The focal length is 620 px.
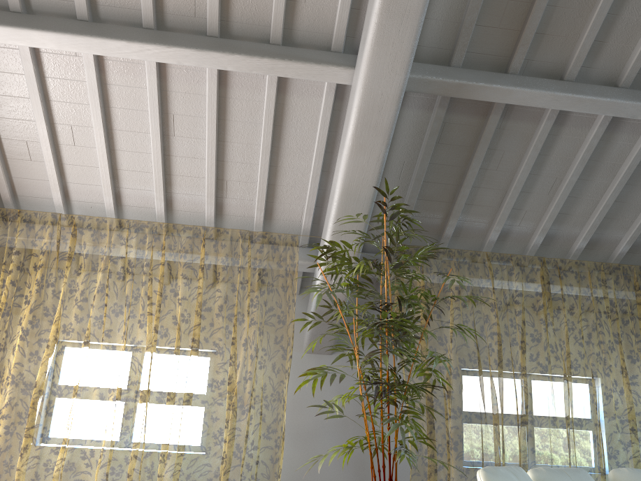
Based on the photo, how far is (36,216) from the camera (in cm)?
1370

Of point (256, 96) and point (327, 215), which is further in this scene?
point (327, 215)

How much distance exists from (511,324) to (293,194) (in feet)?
21.8

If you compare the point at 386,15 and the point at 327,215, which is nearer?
the point at 386,15

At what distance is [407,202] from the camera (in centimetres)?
533

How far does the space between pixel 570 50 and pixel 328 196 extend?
2197 millimetres

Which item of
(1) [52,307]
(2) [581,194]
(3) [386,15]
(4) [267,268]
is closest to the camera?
(3) [386,15]

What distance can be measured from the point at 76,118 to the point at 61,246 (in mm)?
9501

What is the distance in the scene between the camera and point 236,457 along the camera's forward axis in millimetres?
11149

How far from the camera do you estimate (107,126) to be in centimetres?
482

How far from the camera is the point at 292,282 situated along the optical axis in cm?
1239

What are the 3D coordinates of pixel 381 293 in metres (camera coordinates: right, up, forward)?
(0.44, -0.38, 4.44)

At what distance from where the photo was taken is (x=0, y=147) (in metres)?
4.96

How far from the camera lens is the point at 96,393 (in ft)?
40.9

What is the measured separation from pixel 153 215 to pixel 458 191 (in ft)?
8.81

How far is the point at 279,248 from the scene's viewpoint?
12.5m

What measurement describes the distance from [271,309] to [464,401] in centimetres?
438

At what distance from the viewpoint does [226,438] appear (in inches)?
655

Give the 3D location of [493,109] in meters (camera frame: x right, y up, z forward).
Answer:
(1.30, 0.99, 4.65)

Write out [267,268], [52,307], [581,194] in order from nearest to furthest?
[581,194] → [267,268] → [52,307]

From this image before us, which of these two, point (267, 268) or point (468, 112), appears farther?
point (267, 268)

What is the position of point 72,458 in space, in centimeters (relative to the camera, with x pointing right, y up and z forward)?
(-481, -422, 1215)

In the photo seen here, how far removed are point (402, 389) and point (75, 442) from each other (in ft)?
33.8
